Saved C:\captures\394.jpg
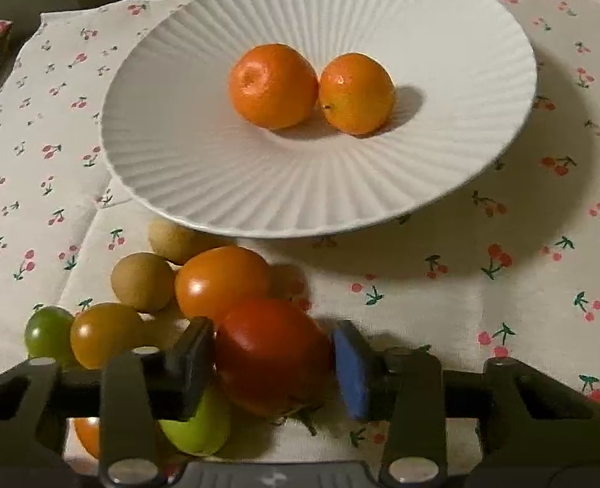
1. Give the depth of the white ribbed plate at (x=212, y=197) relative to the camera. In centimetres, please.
18.0 centimeters
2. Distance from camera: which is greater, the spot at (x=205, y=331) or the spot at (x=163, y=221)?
The spot at (x=163, y=221)
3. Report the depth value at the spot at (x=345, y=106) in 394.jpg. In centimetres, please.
20.3 centimeters
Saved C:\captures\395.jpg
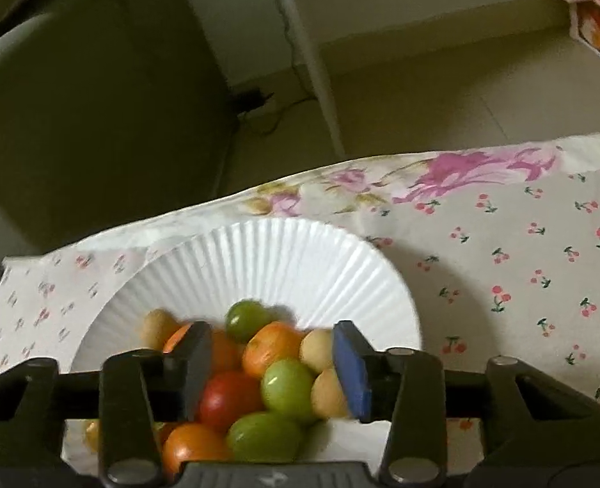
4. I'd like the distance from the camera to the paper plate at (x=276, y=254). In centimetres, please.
29.5 centimeters
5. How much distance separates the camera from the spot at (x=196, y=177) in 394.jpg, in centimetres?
19.3 centimeters
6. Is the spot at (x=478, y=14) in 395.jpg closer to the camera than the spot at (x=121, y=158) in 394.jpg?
No
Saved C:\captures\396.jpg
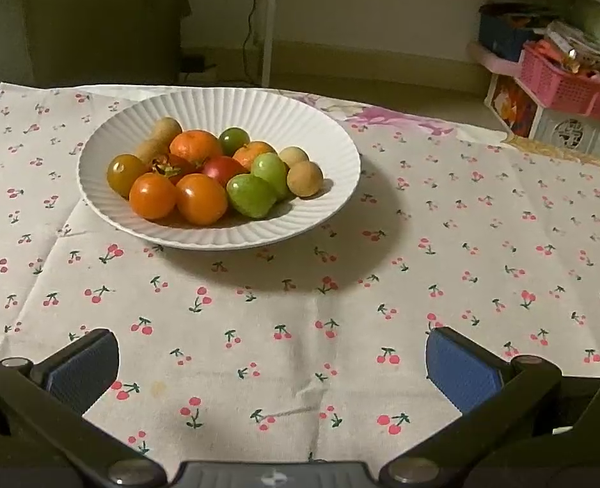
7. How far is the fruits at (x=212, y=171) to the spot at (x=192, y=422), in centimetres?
17.3 centimeters
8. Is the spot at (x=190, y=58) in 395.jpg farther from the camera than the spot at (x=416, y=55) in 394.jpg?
Yes
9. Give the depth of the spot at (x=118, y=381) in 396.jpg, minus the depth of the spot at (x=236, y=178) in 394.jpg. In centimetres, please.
4.7 centimeters
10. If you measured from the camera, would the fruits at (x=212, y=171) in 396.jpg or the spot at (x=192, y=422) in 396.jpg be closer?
The spot at (x=192, y=422) in 396.jpg
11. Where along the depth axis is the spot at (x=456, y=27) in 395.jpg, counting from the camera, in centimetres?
110.4 centimeters
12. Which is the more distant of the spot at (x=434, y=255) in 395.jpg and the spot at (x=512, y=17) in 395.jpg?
The spot at (x=512, y=17) in 395.jpg
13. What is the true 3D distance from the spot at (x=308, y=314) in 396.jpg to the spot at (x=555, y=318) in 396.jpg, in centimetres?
18.1 centimeters
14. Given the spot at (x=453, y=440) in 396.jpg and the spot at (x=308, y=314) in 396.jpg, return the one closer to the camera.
The spot at (x=453, y=440) in 396.jpg
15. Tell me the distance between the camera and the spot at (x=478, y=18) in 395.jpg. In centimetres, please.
108.6 centimeters
